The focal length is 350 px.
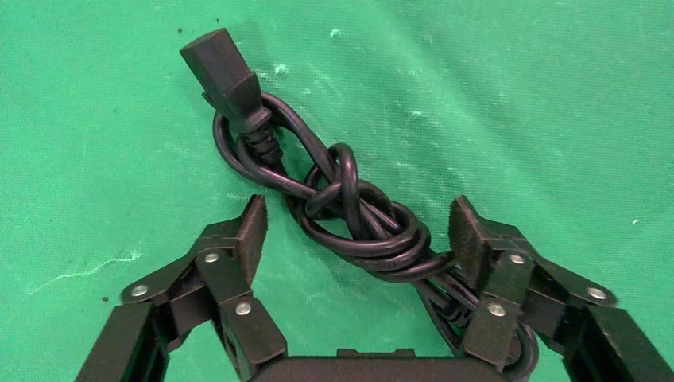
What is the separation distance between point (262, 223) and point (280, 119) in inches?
1.83

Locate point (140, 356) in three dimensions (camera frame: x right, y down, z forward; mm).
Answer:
(-46, 38, 80)

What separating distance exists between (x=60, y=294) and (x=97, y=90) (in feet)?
0.35

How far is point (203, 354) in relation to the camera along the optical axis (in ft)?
0.61

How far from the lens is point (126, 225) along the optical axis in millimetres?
172

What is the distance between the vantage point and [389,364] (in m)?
0.07

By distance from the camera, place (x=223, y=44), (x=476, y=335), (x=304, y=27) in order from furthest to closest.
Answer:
(x=304, y=27)
(x=223, y=44)
(x=476, y=335)

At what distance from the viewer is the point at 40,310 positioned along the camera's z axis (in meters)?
0.18

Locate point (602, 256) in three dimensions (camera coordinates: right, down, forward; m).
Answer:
(0.149, 0.034, 0.192)

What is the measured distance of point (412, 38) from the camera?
16.6 centimetres

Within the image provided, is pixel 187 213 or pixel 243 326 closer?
pixel 243 326

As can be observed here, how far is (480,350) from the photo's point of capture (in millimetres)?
76

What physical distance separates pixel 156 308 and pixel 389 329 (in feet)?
0.43

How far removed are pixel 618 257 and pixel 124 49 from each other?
0.28 meters

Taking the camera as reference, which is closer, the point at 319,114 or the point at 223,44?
the point at 223,44

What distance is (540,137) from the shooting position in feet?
0.58

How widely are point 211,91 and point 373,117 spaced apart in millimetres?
76

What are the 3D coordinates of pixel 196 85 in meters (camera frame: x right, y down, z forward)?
(-0.067, -0.052, 0.163)

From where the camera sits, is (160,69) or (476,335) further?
(160,69)

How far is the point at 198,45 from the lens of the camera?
125 mm

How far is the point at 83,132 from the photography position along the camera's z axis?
163 millimetres

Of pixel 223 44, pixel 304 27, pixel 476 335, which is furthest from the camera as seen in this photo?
pixel 304 27
